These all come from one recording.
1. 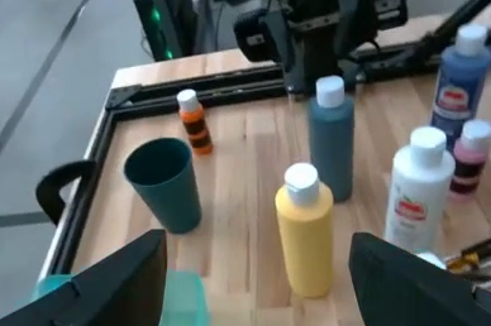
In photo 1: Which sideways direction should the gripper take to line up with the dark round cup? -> left
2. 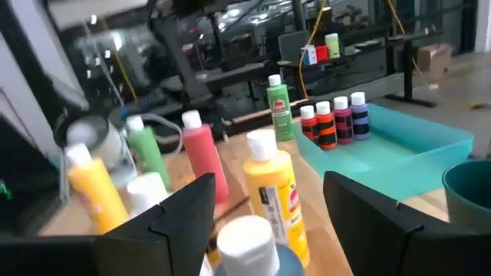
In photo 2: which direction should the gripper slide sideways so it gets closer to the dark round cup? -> right
